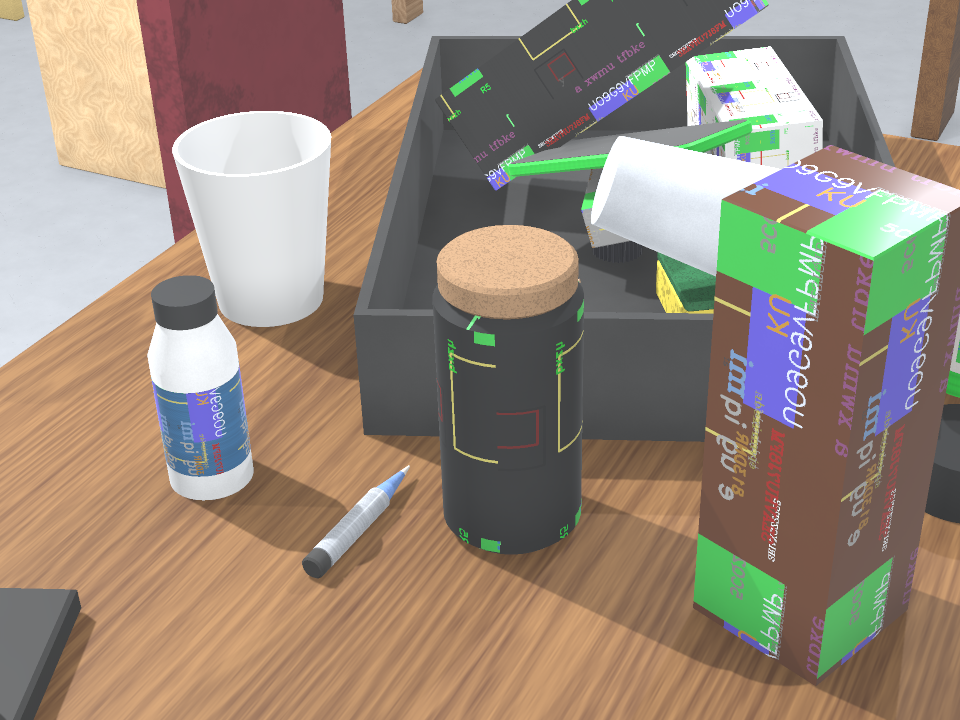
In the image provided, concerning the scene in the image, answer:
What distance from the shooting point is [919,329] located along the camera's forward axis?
551 millimetres

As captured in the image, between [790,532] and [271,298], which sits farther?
[271,298]

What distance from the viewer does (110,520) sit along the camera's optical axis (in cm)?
72.5

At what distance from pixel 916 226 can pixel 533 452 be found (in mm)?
208

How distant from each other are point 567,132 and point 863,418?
43.4cm

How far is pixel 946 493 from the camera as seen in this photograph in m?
0.699

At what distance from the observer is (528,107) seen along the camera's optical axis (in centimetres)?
94.0

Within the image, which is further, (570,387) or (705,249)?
(705,249)

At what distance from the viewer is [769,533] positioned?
1.971ft

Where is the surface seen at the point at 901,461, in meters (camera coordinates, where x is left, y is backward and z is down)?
(-0.170, -0.587, 0.041)

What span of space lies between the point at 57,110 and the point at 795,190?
2602 mm

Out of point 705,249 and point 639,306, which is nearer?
point 705,249

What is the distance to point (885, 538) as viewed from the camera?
0.606 m

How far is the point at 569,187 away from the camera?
1019mm

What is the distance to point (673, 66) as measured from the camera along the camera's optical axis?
2.972ft

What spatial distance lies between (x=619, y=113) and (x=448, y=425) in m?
0.491

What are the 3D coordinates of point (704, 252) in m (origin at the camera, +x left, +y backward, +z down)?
(-0.121, -0.786, -0.058)
